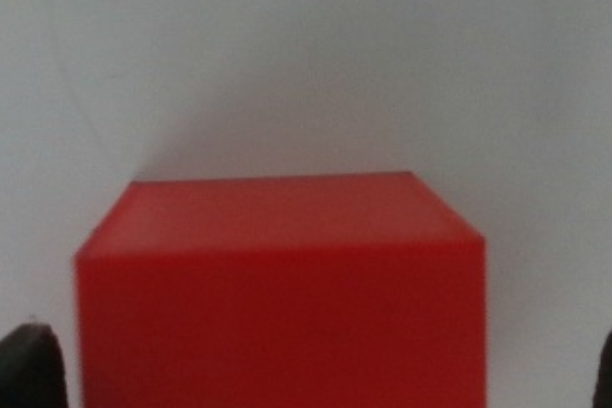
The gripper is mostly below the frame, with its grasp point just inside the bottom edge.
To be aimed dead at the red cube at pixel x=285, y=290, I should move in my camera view up.
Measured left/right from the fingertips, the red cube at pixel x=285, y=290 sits 0.6 centimetres left.
